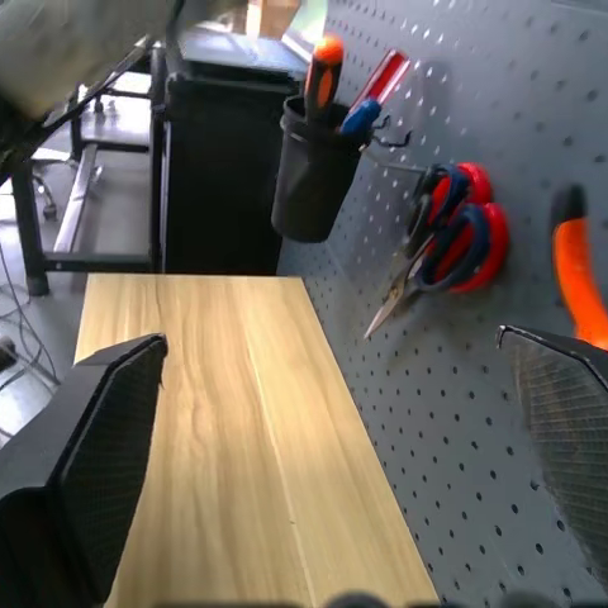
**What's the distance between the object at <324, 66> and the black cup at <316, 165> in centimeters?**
about 8.1 cm

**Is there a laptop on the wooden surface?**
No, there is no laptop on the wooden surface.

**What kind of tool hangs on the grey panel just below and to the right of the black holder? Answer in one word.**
Scissors

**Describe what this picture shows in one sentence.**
A gripper's two dark jaws frame a bare wooden work surface beside a grey pegboard hung with scissors, an orange-handled tool and a black cup of tools.

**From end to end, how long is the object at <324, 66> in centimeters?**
about 6.1 cm

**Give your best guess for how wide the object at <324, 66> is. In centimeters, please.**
about 2.4 cm

